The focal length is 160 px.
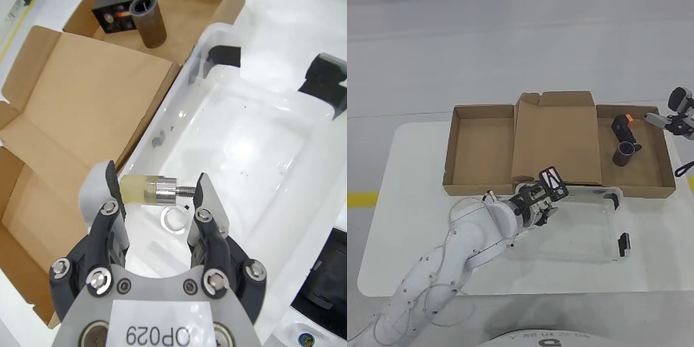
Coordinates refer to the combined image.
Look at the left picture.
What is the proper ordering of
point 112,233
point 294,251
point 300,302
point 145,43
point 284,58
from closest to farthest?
point 112,233
point 294,251
point 284,58
point 145,43
point 300,302

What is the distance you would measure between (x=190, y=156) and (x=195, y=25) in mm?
277

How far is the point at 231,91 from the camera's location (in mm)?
279

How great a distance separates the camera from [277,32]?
0.910 ft

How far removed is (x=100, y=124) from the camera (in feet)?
0.837

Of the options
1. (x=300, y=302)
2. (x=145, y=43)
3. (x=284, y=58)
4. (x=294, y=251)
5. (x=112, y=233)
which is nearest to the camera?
(x=112, y=233)

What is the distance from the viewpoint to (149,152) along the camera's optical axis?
0.732ft

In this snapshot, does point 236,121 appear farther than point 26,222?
No

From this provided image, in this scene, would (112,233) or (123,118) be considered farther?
(123,118)

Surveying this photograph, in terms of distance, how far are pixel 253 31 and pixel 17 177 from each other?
60.1cm

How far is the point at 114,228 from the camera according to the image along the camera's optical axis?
81 mm

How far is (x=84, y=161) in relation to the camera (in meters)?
0.255

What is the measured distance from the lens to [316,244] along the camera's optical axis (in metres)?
0.225

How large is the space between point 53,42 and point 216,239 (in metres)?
0.469

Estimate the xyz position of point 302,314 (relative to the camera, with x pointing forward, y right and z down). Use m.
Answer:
(0.460, 0.398, 0.428)

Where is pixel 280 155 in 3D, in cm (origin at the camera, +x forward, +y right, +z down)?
(25.6, 16.4, -2.8)

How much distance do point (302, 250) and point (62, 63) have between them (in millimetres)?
530

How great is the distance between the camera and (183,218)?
26.5 cm

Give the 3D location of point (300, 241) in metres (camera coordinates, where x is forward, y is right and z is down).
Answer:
(0.236, 0.184, 0.098)

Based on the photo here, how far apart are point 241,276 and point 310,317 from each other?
0.663 m

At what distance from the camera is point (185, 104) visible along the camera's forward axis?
0.795 ft

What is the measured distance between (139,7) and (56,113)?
0.832ft

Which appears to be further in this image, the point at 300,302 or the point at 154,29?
the point at 300,302
